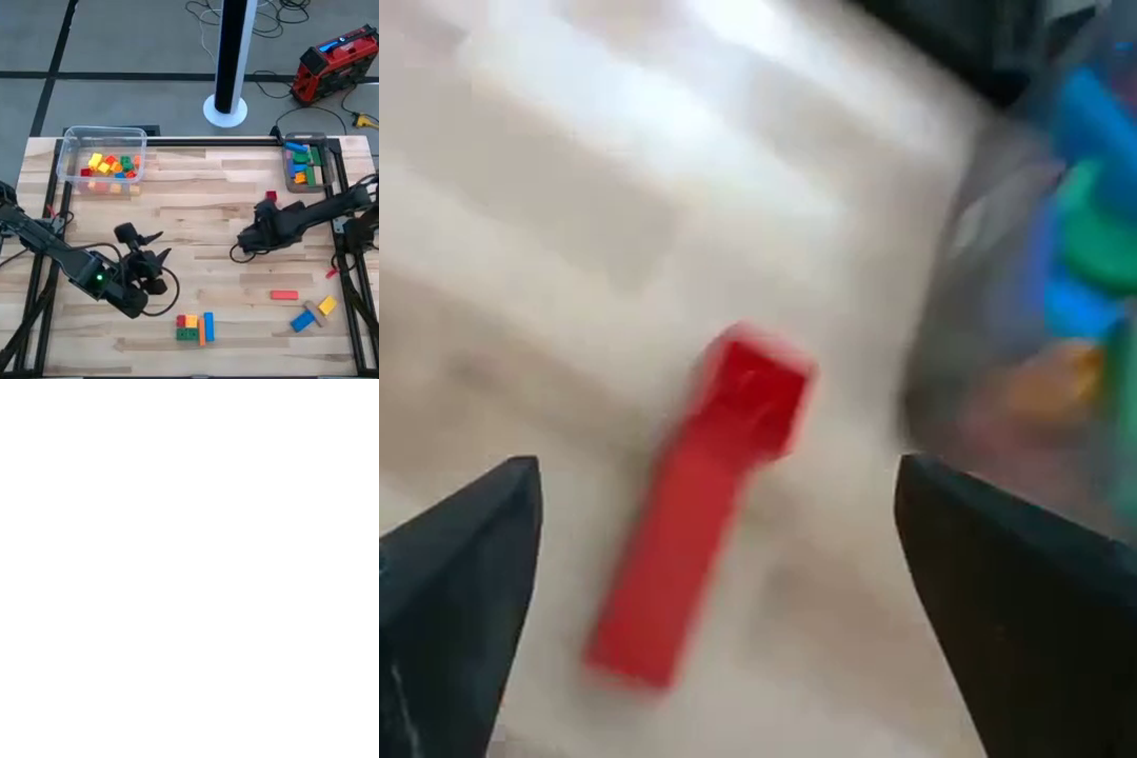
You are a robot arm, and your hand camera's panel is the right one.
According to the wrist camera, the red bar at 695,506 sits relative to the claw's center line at 5.2 cm down.
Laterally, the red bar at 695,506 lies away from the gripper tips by 0.3 cm to the left.
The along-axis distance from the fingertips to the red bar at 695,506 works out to 8.1 cm.
